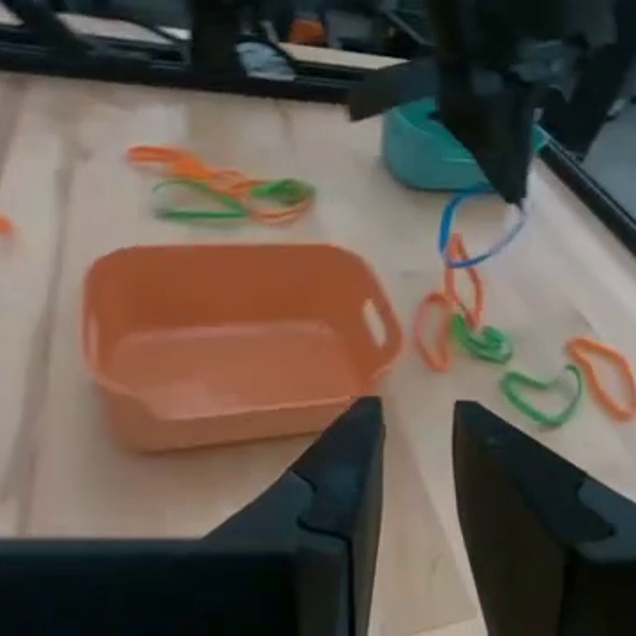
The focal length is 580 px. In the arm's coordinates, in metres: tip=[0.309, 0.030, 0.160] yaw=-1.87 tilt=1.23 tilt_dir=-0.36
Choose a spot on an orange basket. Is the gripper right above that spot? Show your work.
Orange basket: at (235, 345)
Spot straight below the gripper: below the image
Gap right in the image ≈ -0.066 m
Gap up in the image ≈ 0.183 m
Image right, in the arm's axes = (cos(yaw), sin(yaw)) = (cos(-1.87), sin(-1.87)) = (-0.295, -0.956)
Image up, in the arm's axes = (-sin(yaw), cos(yaw)) = (0.956, -0.295)
Move = gap right × image right + gap up × image up = -0.066 × (-0.295, -0.956) + 0.183 × (0.956, -0.295) = (0.194, 0.009) m
Goal = tip + move = (0.309, 0.030) + (0.194, 0.009) = (0.503, 0.039) m
Distance to move = √(0.194² + 0.009²) = 0.194 m
Lined up (within 0.02 m)? 0.194 ≥ 0.02, so no
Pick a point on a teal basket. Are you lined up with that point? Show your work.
Teal basket: at (428, 159)
Spot straight below the gripper: below the image
Gap right in the image ≈ 0.067 m
Gap up in the image ≈ 0.420 m
Image right, in the arm's axes = (cos(yaw), sin(yaw)) = (cos(-1.87), sin(-1.87)) = (-0.295, -0.956)
Image up, in the arm's axes = (-sin(yaw), cos(yaw)) = (0.956, -0.295)
Move = gap right × image right + gap up × image up = 0.067 × (-0.295, -0.956) + 0.420 × (0.956, -0.295) = (0.382, -0.188) m
Goal = tip + move = (0.309, 0.030) + (0.382, -0.188) = (0.691, -0.158) m
Distance to move = √(0.382² + (-0.188)²) = 0.426 m
Lined up (within 0.02 m)? 0.426 ≥ 0.02, so no
